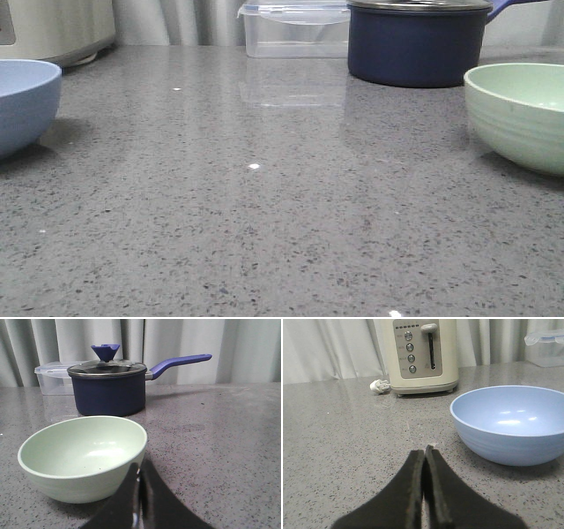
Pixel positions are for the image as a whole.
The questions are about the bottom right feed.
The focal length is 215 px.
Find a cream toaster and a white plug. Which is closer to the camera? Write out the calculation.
Cream toaster: at (421, 354), depth ≈ 40.8 cm
White plug: at (380, 385), depth ≈ 49.2 cm
Depths: 40.8 < 49.2
Answer: cream toaster
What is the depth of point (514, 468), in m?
0.23
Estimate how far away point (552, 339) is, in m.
0.52
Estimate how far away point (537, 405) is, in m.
0.27
